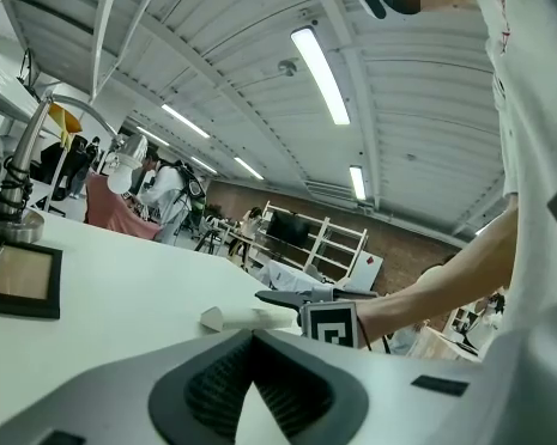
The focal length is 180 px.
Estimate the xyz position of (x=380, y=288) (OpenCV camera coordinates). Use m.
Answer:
(2.390, 1.481, 3.835)

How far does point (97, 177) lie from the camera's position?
0.927 m

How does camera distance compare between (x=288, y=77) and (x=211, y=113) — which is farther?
(x=211, y=113)

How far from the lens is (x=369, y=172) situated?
134.33 inches

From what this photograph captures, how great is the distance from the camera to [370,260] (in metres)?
3.748

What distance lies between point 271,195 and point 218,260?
4.641m

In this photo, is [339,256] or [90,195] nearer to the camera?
[90,195]

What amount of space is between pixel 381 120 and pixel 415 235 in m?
3.103

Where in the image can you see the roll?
[244,319]

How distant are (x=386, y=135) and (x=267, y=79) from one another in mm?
1763

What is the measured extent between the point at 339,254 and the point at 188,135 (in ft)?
16.342

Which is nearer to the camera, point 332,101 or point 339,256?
point 332,101

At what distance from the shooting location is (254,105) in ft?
8.966

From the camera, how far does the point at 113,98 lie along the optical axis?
275.7 cm

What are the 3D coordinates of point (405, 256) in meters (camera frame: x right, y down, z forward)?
(3.002, 0.745, 3.869)

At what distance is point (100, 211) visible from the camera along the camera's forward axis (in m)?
0.967

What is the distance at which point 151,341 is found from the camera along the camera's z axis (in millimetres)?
141

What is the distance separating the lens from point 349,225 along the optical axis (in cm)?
444.0
